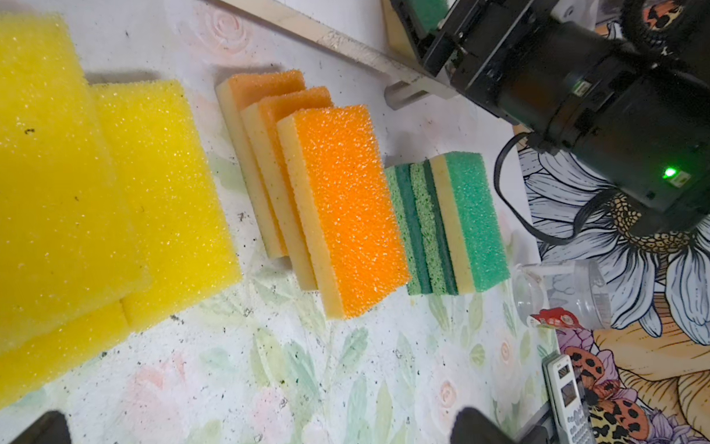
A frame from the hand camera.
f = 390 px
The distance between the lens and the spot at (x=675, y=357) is 69.3 centimeters.
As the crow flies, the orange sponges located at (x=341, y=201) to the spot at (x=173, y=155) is 10.0 centimeters.
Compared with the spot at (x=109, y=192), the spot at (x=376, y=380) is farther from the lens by 19.2 centimeters.
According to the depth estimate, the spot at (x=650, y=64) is 24.0 centimeters from the camera.
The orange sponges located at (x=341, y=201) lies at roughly 23.7 centimeters from the camera.
